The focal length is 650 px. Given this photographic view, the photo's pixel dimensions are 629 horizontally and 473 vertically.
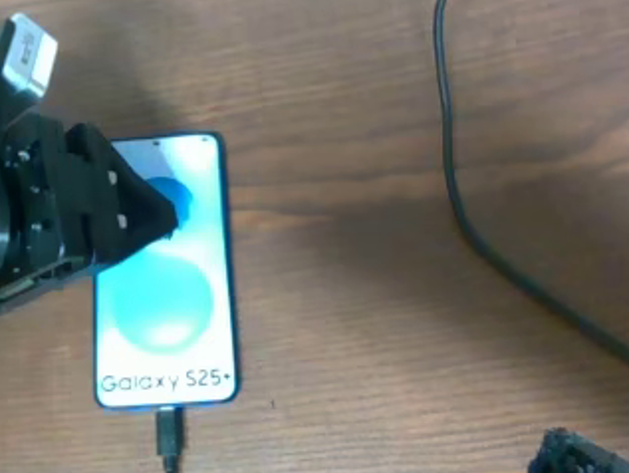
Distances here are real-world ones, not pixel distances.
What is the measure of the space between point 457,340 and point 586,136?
13.2cm

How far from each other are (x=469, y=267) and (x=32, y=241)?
21.8 cm

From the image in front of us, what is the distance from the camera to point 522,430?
0.320 metres

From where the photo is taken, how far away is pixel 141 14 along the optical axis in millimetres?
423

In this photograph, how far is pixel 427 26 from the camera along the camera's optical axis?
0.406 metres

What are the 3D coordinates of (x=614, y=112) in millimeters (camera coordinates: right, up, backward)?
(155, 65, -378)

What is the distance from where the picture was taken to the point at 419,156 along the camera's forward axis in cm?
37.5

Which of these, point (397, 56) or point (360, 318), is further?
point (397, 56)

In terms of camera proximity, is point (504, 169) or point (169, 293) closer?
point (169, 293)

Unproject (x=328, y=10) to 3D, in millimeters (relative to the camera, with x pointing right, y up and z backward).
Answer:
(7, 139, -414)

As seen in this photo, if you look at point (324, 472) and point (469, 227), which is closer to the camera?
point (324, 472)

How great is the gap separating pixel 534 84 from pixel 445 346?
0.157m

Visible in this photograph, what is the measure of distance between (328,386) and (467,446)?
70mm

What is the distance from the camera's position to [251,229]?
364 mm

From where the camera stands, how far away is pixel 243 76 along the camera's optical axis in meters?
0.401

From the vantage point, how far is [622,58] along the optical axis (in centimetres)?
39.0

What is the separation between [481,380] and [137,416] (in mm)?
174

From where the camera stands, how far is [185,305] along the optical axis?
340 millimetres

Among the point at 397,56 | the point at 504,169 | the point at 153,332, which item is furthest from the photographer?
the point at 397,56

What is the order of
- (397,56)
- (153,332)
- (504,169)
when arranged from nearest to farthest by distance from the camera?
(153,332) < (504,169) < (397,56)

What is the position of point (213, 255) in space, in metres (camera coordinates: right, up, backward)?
(-0.056, -0.010, -0.349)

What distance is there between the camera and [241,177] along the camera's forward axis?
0.376 metres

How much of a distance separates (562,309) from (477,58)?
0.495 feet
